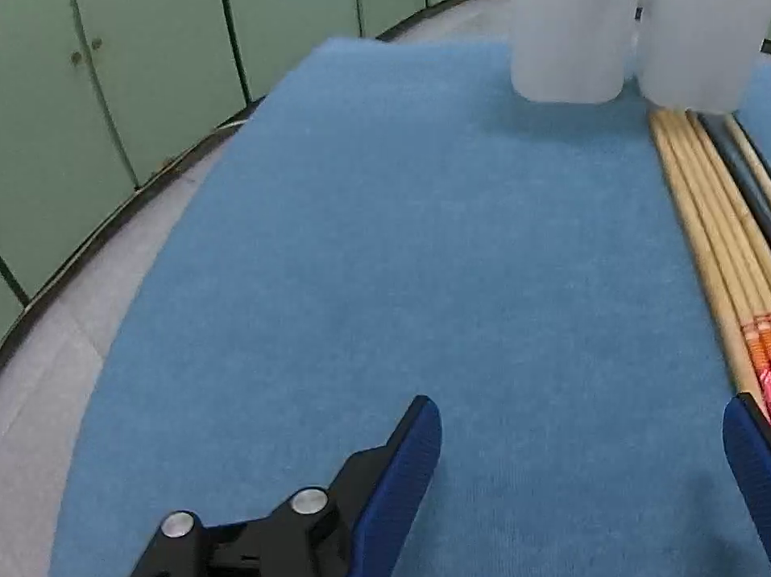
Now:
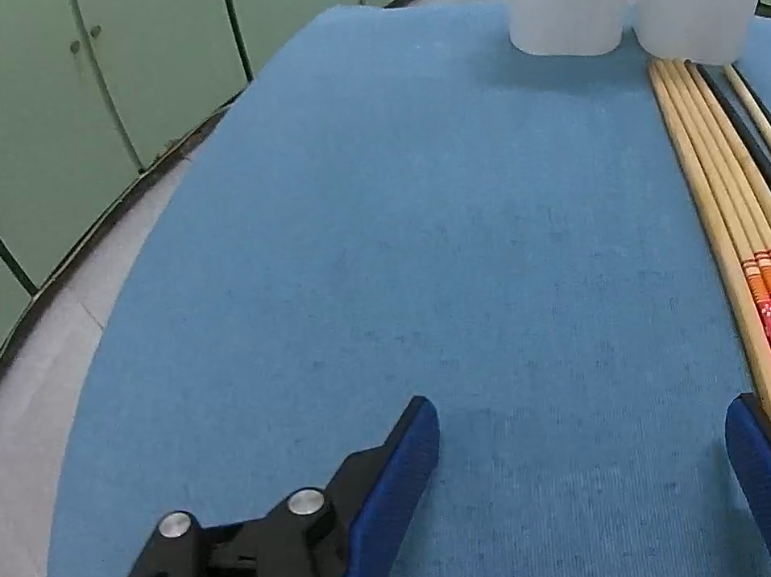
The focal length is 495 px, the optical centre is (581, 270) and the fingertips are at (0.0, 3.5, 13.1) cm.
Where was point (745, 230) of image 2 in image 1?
[744, 291]
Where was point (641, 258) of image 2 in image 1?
[641, 318]
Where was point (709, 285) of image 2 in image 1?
[707, 346]
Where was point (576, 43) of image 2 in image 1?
[577, 91]
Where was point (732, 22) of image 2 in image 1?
[735, 71]
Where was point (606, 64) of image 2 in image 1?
[607, 114]
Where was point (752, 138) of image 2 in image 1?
[752, 193]
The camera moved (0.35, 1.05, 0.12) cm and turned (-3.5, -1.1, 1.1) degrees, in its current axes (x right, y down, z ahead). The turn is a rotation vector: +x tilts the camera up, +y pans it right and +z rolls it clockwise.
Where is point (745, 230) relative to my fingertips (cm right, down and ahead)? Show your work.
Match in image 1: (744, 291)
Lens distortion: too large to triangulate
Depth by eye: about 17.0 cm
Right of the camera: about 5.9 cm
Down from the camera: about -1.4 cm
Offset = (right, down, depth) - fingertips = (5.9, -1.4, 17.0) - (0.0, 3.5, 13.1) = (5.9, -4.9, 3.9) cm
Would the fingertips close on that exact spot? no
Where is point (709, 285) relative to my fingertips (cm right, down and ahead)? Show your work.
Match in image 1: (707, 346)
Lens distortion: too large to triangulate
Depth by eye: about 15.7 cm
Right of the camera = (x - centre x) * depth / focal length = (709 - 581) * 15.7 / 495 = 4.1 cm
Down from the camera = (y - centre y) * depth / focal length = (285 - 270) * 15.7 / 495 = 0.5 cm
Offset = (right, down, depth) - fingertips = (4.1, 0.5, 15.7) - (0.0, 3.5, 13.1) = (4.1, -3.0, 2.6) cm
Would the fingertips close on that exact spot? no
